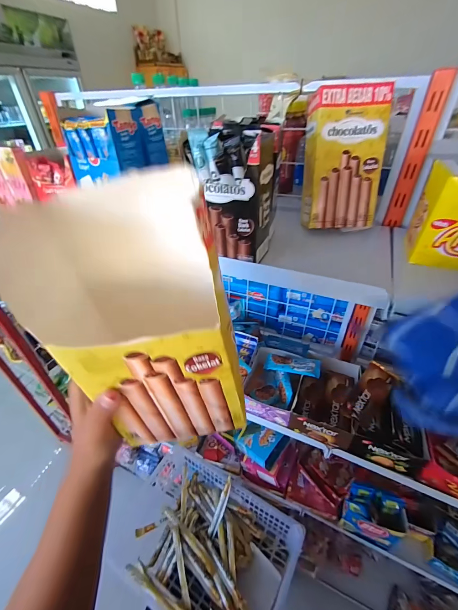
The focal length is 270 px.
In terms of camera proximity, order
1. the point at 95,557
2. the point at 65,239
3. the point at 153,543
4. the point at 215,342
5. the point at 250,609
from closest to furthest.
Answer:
1. the point at 215,342
2. the point at 65,239
3. the point at 95,557
4. the point at 250,609
5. the point at 153,543

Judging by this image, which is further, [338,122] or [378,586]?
[378,586]

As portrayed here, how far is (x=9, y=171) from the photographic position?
0.509 meters

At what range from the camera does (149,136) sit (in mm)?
440

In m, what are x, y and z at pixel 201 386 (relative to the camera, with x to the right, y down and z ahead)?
(-0.021, 0.064, 0.210)

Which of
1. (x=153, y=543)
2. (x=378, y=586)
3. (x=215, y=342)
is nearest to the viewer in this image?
(x=215, y=342)

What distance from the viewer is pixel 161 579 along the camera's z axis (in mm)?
699

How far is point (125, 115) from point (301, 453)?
97.6 cm

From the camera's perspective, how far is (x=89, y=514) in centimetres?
26.0

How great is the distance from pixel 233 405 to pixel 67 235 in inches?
7.45

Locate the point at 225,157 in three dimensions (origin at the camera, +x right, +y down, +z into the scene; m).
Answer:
(-0.004, -0.174, 0.317)

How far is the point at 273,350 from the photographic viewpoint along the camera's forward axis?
0.733 metres

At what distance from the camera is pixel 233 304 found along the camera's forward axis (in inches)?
32.57

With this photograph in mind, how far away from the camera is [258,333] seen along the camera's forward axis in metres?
0.835

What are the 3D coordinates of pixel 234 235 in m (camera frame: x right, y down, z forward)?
(0.008, -0.100, 0.386)

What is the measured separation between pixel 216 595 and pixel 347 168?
99.5cm

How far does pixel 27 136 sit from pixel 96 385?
8.528 feet

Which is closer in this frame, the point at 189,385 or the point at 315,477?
the point at 189,385

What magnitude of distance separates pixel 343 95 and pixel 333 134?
51 millimetres

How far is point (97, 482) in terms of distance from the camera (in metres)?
0.249

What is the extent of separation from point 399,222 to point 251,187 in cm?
35.9

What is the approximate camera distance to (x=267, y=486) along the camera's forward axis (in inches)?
32.87

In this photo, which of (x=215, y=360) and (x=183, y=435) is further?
(x=183, y=435)
